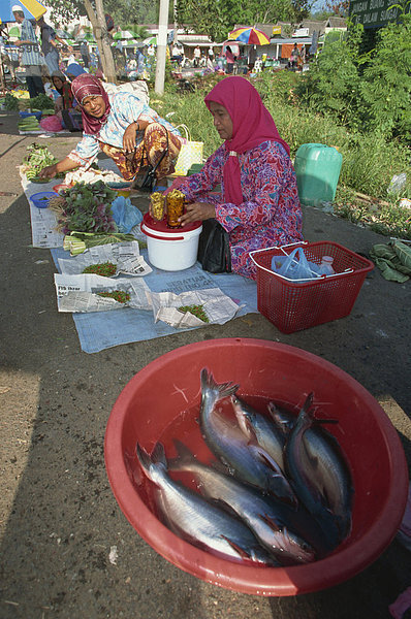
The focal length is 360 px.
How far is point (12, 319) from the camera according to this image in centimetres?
269

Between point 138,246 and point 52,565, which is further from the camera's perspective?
point 138,246

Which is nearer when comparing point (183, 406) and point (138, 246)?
point (183, 406)

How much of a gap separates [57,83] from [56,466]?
959cm

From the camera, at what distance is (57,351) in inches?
94.4

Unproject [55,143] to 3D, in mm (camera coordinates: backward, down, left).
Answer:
(-7496, -3476, 3151)

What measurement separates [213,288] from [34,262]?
1.77m

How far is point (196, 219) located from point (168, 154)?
93.0 inches

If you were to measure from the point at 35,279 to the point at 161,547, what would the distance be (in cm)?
272

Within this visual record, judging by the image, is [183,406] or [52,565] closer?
[52,565]

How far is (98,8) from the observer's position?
35.3 ft

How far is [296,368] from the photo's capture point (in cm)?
170

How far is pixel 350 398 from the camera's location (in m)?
1.54

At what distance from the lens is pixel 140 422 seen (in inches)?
61.7

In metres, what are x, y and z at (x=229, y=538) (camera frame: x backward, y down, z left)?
(-1.25, 0.80, -0.08)

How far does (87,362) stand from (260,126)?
2206mm

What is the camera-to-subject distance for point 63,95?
27.6ft

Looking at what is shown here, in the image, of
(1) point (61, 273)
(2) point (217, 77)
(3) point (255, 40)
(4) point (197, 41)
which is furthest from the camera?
(4) point (197, 41)

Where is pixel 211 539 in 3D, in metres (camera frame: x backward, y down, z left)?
(-1.25, 0.80, -0.02)

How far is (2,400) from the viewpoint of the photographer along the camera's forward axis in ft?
6.68

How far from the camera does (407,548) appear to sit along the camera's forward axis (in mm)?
1433

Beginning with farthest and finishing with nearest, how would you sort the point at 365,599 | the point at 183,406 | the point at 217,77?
the point at 217,77
the point at 183,406
the point at 365,599

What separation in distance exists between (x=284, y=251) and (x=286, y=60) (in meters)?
43.5
